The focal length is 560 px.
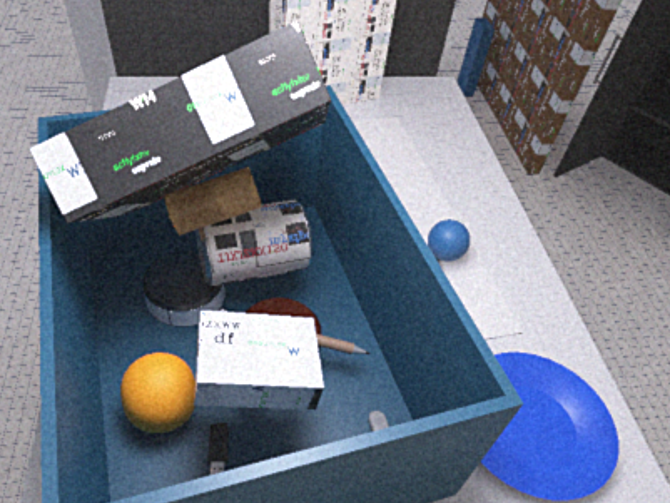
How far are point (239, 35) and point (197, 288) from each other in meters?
0.60

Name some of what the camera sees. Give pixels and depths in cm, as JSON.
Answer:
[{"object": "can", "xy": [179, 289], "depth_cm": 57.4}, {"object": "box", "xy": [258, 361], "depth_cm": 40.8}, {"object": "plug", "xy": [218, 447], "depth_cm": 48.8}]

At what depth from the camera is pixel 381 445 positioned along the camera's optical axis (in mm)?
345

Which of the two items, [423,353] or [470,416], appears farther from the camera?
[423,353]

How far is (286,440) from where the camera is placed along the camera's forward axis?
20.06 inches

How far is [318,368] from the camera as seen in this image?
0.42m

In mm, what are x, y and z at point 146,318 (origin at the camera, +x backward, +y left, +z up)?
(-587, 203, -72)

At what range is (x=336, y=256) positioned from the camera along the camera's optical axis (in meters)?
0.68

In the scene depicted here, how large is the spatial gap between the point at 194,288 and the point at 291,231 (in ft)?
0.40

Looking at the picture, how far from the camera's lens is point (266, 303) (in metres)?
0.57

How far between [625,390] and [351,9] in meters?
1.28

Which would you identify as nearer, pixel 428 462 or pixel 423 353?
pixel 428 462

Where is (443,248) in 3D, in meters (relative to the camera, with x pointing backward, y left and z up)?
(-0.663, -0.126, 0.003)

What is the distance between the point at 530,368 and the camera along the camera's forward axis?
0.59 m

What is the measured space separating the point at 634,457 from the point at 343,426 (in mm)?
282

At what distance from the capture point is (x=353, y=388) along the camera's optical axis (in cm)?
55.5

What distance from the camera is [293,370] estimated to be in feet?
1.34

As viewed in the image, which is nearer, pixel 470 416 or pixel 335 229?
pixel 470 416
